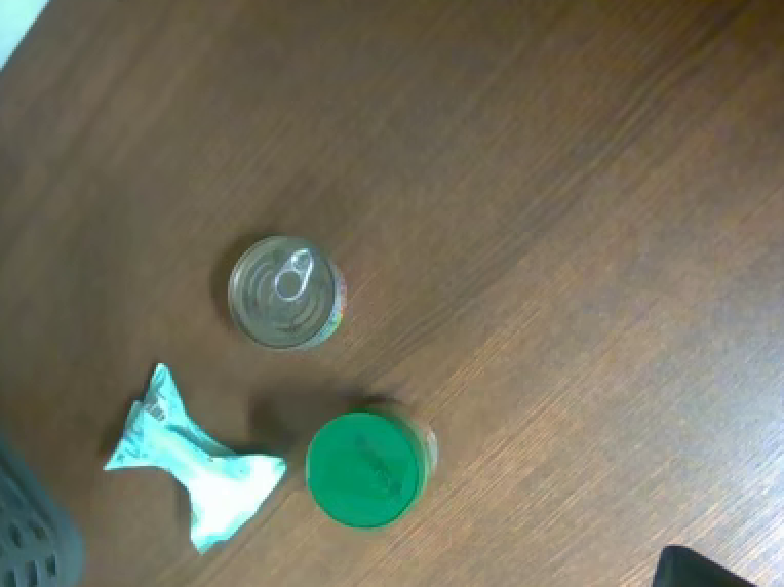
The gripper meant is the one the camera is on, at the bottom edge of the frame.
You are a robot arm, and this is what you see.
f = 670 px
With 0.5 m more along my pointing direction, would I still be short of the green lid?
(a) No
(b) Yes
(a)
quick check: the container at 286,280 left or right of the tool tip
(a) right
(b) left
(b)
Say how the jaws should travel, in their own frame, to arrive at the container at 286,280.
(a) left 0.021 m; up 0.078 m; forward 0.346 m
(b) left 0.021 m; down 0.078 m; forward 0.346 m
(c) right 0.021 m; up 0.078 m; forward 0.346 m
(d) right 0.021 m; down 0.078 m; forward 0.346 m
(b)
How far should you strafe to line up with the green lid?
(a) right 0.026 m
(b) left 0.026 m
(a)
